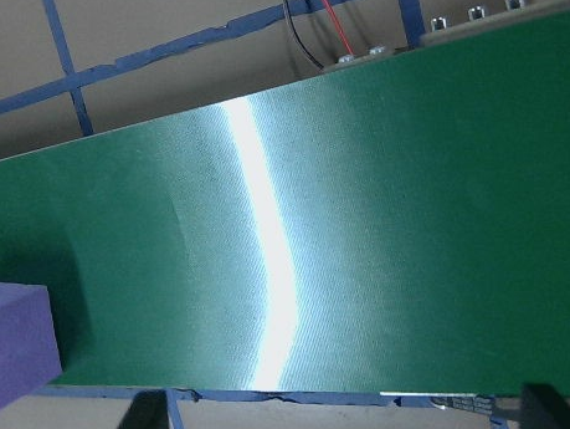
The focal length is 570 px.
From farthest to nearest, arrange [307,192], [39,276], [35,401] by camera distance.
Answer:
[35,401] > [39,276] > [307,192]

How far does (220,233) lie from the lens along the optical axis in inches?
11.38

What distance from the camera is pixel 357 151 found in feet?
0.803

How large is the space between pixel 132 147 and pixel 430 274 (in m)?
0.162

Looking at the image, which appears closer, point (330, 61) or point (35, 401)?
point (330, 61)

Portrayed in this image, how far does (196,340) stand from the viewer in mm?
315

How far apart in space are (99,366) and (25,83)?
20.9 centimetres

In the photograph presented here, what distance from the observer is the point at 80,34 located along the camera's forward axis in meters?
0.382

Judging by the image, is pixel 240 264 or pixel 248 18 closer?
pixel 240 264

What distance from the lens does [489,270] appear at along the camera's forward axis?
0.768 feet

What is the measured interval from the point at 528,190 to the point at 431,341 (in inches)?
3.12

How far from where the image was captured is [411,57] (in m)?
0.223

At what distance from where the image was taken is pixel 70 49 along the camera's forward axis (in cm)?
38.9

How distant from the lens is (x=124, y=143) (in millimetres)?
299

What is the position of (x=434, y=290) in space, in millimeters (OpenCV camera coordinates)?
(64, 33, 247)

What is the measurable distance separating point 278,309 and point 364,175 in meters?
0.083

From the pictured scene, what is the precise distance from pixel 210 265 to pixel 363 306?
0.271ft

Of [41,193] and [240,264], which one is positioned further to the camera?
[41,193]

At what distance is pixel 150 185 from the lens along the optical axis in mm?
300

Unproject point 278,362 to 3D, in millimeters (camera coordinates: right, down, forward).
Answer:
(-3, 75, 294)

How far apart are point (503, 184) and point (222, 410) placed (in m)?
0.283

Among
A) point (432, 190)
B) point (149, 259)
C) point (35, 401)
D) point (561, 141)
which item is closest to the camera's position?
point (561, 141)

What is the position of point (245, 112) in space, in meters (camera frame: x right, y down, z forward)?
(-0.018, -0.047, 0.263)
